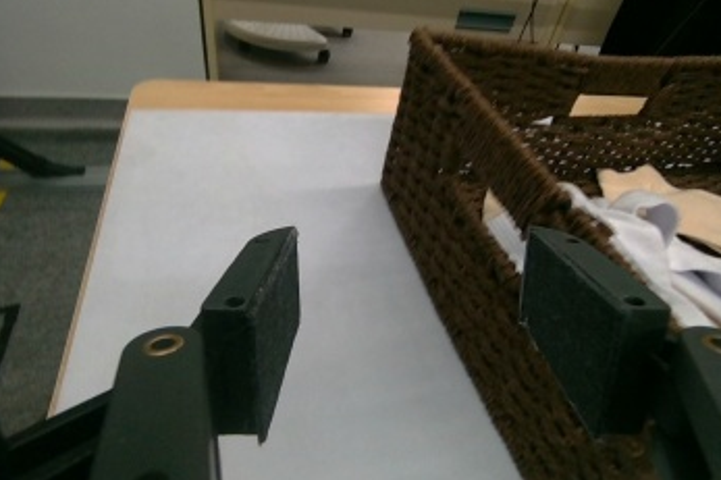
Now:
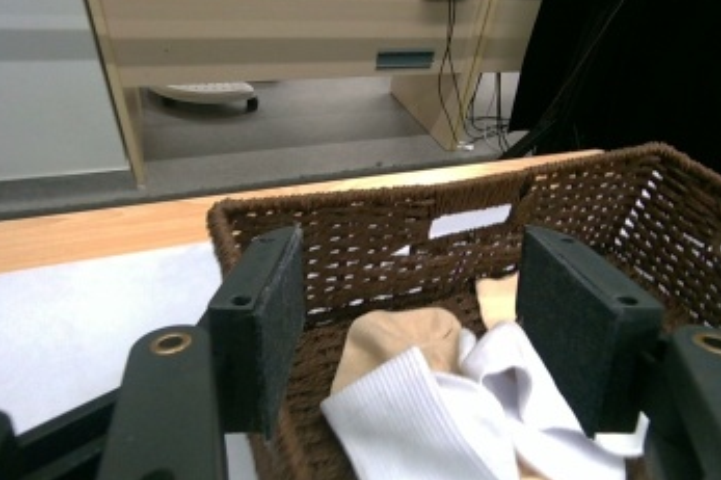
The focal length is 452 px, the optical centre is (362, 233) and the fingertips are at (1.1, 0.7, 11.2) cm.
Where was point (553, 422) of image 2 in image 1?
[690, 266]
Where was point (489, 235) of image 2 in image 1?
[622, 124]
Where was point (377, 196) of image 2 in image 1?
[543, 53]
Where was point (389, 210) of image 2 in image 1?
[547, 72]
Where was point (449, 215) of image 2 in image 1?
[592, 93]
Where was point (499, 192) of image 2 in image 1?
[644, 76]
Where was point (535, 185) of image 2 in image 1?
[675, 78]
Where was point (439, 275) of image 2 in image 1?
[571, 152]
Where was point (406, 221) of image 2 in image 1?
[557, 88]
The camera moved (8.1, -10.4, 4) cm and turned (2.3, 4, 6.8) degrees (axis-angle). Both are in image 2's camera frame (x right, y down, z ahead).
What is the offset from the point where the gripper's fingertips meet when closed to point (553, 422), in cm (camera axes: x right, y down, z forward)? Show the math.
Match in image 1: (690, 266)
Lens distortion: small
Without the rotation = (690, 266) rotated by (-2.3, -4, -6.8) degrees = (647, 247)
Parallax in y = 247 − 422 = -175 px
Pixels from centre = 247 − 233 = 14 px
Depth = (focal length × move down − pixels from centre × move ahead) ÷ parallax = (452 × (-10.4) − 14 × 4) ÷ (-175) = (-4700.8 − 56) ÷ (-175) = -4756.8 ÷ (-175) = 27.2 cm
Right of the camera ≈ 11.7 cm
Down from the camera ≈ 11.5 cm
From the fingertips = (right, down, depth) − fingertips = (11.7, 11.5, 27.2) − (1.1, 0.7, 11.2) = (10.6, 10.8, 16.0) cm
Would the fingertips close on that exact spot? no
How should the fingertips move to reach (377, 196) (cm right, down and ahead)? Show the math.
Match in image 1: (543, 53)
Lens distortion: small
Without the rotation = (543, 53) rotated by (-2.3, -4, -6.8) degrees = (484, 60)
Parallax in y = 60 − 196 = -136 px
Pixels from centre = 60 − 233 = -173 px
Depth = (focal length × move down − pixels from centre × move ahead) ÷ parallax = (452 × (-10.4) − (-173) × 4) ÷ (-136) = (-4700.8 − (-692)) ÷ (-136) = -4008.8 ÷ (-136) = 29.5 cm
Right of the camera = (x − centre x) × depth ÷ focal length = (377 − 362) × 29.5 ÷ 452 = 1.0 cm
Down from the camera = (y − centre y) × depth ÷ focal length = (196 − 233) × 29.5 ÷ 452 = -2.4 cm
From the fingertips = (right, down, depth) − fingertips = (1.0, -2.4, 29.5) − (1.1, 0.7, 11.2) = (-0.1, -3.1, 18.3) cm
Would the fingertips close on that exact spot? no
